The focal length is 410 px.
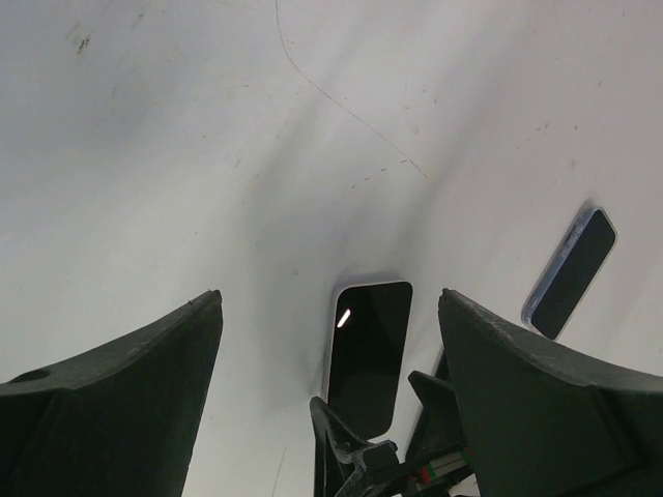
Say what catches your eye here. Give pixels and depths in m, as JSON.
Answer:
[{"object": "phone", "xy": [368, 352], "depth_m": 0.323}]

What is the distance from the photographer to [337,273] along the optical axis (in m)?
0.30

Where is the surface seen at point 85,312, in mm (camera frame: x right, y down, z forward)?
(-136, 33, 219)

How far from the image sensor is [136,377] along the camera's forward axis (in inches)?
3.31

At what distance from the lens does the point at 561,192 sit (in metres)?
0.41

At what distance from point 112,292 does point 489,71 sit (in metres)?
0.31

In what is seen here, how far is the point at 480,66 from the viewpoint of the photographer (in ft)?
1.03

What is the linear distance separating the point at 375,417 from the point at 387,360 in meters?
0.06

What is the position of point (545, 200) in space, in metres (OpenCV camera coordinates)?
(0.208, -0.051, 0.397)

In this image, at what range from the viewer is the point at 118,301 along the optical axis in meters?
0.23

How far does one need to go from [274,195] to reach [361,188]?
6.5 cm

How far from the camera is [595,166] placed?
0.42 m

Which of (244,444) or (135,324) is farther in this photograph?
(244,444)

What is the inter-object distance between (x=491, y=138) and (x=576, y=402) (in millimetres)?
313

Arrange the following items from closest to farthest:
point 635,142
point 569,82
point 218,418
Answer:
point 218,418
point 569,82
point 635,142

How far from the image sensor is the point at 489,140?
13.30 inches

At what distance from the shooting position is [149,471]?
9.0cm

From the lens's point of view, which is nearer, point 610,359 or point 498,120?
point 498,120
